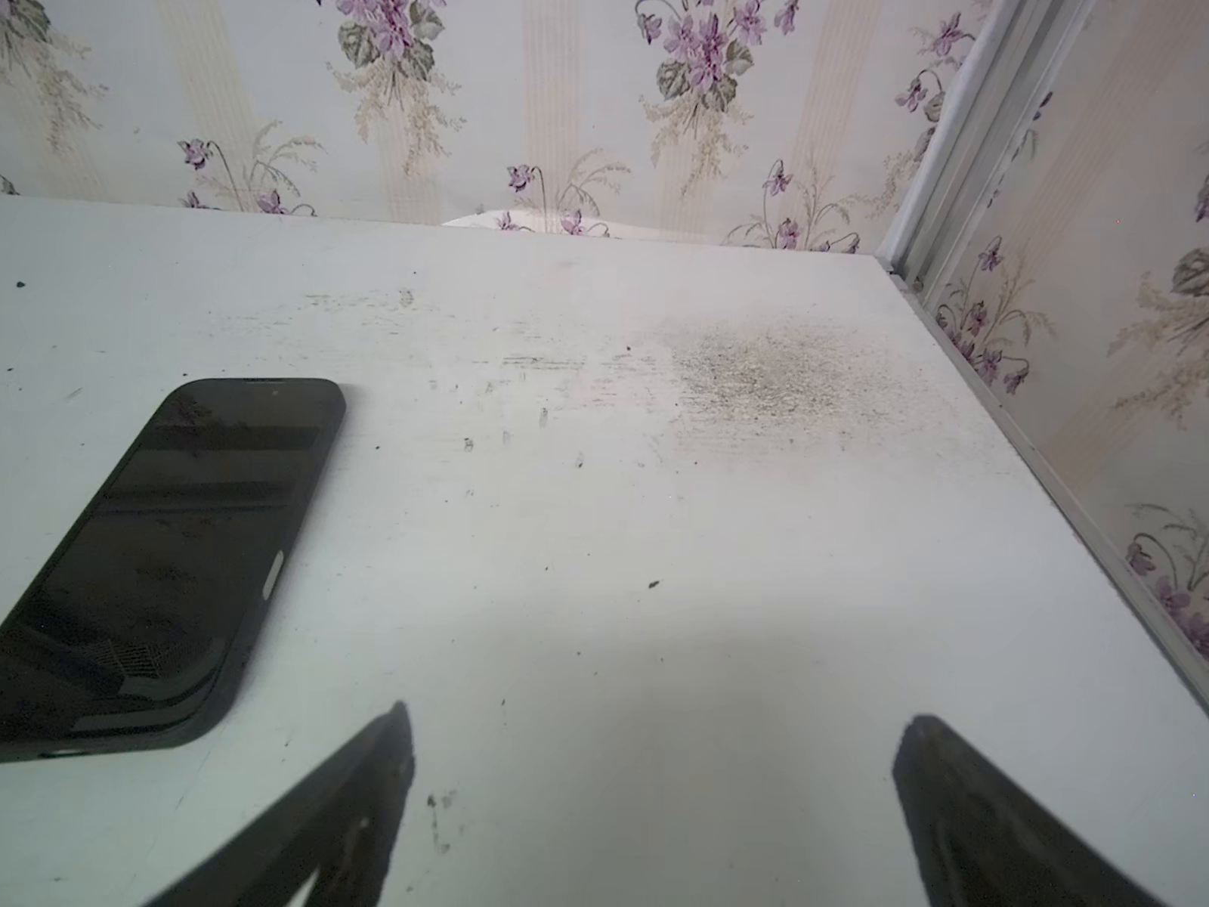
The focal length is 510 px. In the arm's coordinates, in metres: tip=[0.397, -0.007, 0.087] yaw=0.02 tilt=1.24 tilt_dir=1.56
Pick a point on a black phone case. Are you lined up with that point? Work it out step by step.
Black phone case: pixel (210, 713)
Spot straight below the gripper: (621, 832)
Gap right in the image ≈ -0.129 m
Gap up in the image ≈ 0.026 m
Image right, in the arm's axes = (cos(yaw), sin(yaw)) = (cos(0.02), sin(0.02)) = (1.000, 0.020)
Image up, in the arm's axes = (-sin(yaw), cos(yaw)) = (-0.020, 1.000)
Move = gap right * image right + gap up * image up = -0.129 * (1.000, 0.020) + 0.026 * (-0.020, 1.000) = (-0.130, 0.023) m
Target = tip + move = (0.397, -0.007) + (-0.130, 0.023) = (0.267, 0.016) m
Distance to move = sqrt((-0.130)^2 + 0.023^2) = 0.132 m
Lined up (within 0.02 m)? 0.132 >= 0.02, so no
